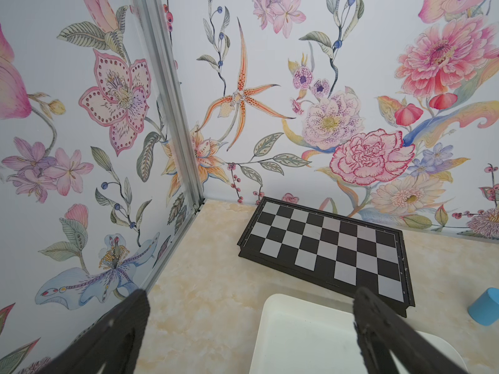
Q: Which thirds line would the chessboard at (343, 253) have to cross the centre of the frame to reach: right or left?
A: left
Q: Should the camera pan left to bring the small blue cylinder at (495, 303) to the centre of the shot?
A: no
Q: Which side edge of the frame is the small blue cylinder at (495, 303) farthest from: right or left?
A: left
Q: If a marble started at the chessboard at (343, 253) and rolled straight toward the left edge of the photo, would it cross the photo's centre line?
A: yes
